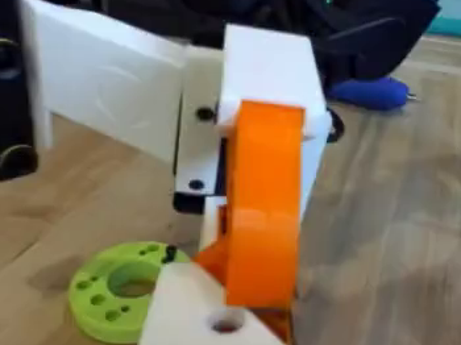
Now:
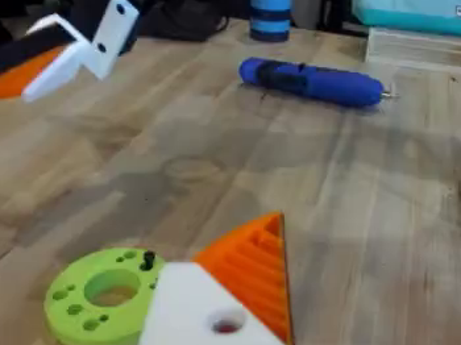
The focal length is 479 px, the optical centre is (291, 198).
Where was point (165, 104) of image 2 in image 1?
hidden
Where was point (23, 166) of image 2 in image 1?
[51, 160]
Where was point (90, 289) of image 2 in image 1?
[112, 280]
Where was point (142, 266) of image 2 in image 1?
[164, 260]
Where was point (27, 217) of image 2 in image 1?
[53, 209]
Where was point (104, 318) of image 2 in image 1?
[126, 308]
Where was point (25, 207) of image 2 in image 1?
[52, 199]
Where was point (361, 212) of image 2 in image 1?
[381, 214]
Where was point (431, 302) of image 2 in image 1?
[450, 306]
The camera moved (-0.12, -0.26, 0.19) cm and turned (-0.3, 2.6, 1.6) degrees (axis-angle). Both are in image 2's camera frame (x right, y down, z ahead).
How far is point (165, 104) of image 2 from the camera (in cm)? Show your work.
Match in image 1: hidden, so can't triangulate
Depth by eye ~ 63.0 cm
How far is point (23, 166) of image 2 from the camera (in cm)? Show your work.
Match in image 1: (51, 160)
Lens distortion: small
Without the rotation = (51, 160) rotated by (0.3, -2.6, -1.6) degrees = (22, 164)
Shift in y = 164 - 166 = -2 px, too small to triangulate
Depth by eye ~ 48.8 cm
